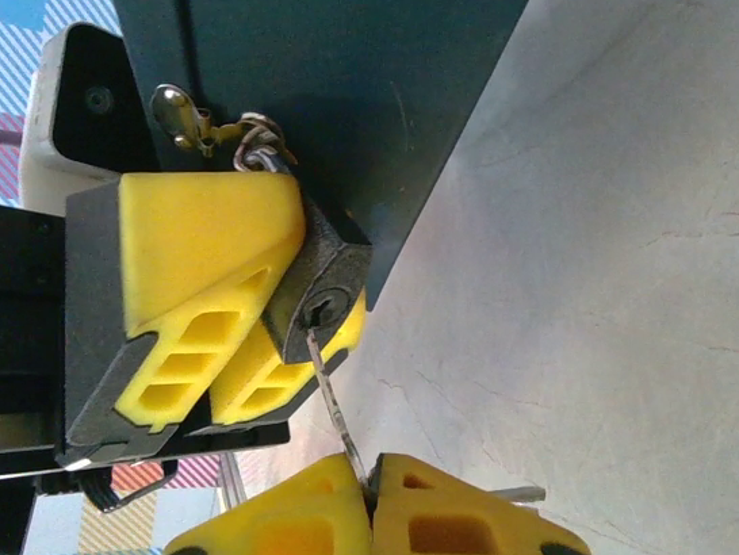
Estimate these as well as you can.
Which lies at a shorter distance from the camera: the blue tin at x=341, y=56 or the bench at x=639, y=232?

the blue tin

Find the distance between the shackle at x=260, y=148 and the camera.

approximately 11.5 centimeters

What's the depth of the padlock at x=330, y=275 in this frame?

approximately 9.9 centimeters

